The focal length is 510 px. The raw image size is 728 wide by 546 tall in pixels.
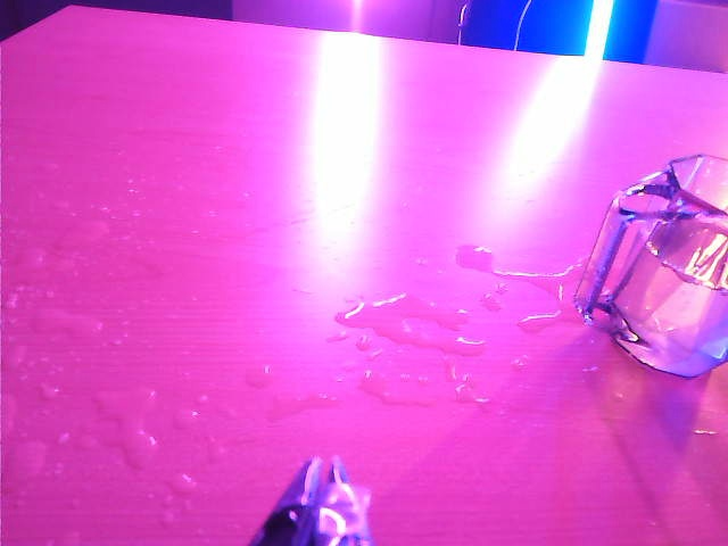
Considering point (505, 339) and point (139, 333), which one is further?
point (505, 339)

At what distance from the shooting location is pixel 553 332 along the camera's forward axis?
311mm

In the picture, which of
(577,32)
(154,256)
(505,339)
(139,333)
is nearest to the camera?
(139,333)

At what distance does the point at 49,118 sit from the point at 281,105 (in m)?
0.214

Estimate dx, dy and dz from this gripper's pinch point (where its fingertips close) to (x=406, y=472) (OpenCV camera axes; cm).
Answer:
(2.4, 4.9, 13.3)

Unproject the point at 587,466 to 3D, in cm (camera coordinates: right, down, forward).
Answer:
(9.9, 8.9, 24.1)

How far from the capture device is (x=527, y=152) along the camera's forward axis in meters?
0.523

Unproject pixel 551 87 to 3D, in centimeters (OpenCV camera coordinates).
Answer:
(24.3, -25.7, 71.0)

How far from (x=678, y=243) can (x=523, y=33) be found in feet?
3.859

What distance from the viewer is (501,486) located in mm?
228

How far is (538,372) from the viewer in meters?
0.284

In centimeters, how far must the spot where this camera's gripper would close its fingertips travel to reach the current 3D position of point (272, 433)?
14.9

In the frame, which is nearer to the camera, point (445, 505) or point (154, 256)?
point (445, 505)

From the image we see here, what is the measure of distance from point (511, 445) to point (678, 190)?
14.5cm

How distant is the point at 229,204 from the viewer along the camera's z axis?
0.383m

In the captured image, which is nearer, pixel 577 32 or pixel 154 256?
pixel 154 256

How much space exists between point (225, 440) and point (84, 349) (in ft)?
0.303

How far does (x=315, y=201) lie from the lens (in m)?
0.400

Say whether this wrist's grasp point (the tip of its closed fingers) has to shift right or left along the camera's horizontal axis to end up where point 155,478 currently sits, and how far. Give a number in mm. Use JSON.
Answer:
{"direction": "left", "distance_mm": 80}

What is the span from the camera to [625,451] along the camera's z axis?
0.250 metres

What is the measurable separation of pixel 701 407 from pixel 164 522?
0.269 m

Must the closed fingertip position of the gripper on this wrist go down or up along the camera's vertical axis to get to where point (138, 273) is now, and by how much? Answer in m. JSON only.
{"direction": "up", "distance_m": 0.038}

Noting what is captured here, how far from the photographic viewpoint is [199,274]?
0.316 metres

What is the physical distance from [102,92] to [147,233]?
0.265 m

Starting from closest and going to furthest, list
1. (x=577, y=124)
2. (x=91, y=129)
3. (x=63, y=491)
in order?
(x=63, y=491) < (x=91, y=129) < (x=577, y=124)

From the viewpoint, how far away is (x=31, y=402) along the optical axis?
9.21 inches

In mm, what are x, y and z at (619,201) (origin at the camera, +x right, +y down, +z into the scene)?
(121, -36, 255)
